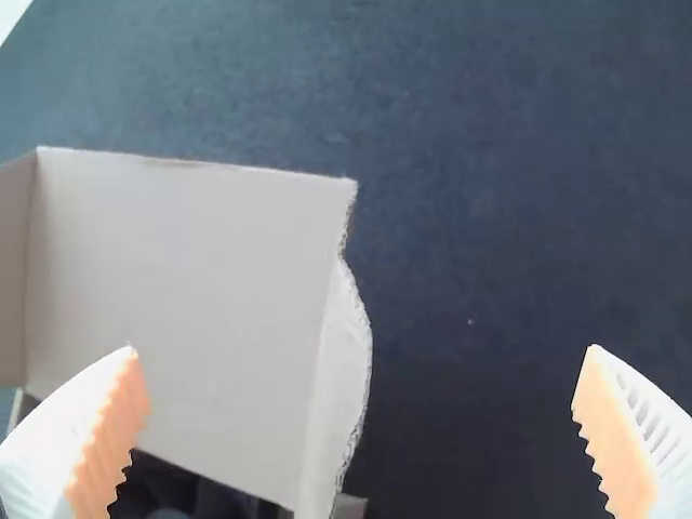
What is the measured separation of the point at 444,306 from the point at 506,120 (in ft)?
0.416

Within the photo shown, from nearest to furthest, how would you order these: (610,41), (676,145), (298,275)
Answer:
(298,275) < (676,145) < (610,41)

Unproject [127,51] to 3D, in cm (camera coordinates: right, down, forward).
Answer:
(-20.2, -19.7, 46.0)

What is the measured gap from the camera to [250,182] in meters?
0.204

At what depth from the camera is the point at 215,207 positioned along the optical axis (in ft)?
0.686

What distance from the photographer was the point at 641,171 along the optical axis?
31.9 centimetres

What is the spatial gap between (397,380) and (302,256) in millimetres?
132

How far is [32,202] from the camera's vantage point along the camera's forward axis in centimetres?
23.8

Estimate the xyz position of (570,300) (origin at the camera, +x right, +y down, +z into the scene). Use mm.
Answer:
(117, 15, 303)

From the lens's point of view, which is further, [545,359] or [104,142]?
[104,142]

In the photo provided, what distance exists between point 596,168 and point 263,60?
0.816 feet

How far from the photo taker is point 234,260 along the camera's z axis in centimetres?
20.9

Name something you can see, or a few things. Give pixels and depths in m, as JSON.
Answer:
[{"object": "lid", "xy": [185, 314], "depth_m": 0.218}]

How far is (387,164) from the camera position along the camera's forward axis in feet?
1.174

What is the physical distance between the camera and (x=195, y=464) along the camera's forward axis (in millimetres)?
222

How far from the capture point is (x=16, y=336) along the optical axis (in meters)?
0.247

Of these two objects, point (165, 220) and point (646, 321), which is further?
point (646, 321)

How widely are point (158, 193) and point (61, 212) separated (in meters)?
0.058
